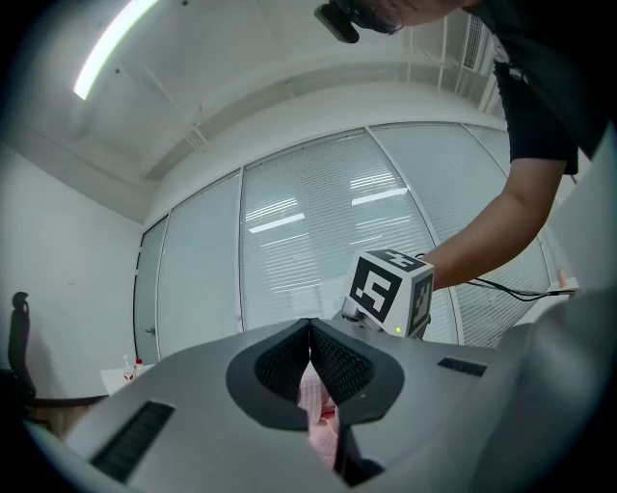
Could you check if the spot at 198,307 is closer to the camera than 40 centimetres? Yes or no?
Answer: No
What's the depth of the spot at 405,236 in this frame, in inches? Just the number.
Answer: 26.7
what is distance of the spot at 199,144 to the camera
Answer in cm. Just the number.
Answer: 159.7
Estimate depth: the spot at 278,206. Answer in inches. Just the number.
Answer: 36.7
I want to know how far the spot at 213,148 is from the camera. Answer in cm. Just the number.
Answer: 149.6
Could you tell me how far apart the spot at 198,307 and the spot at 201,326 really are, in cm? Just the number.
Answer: 14.2
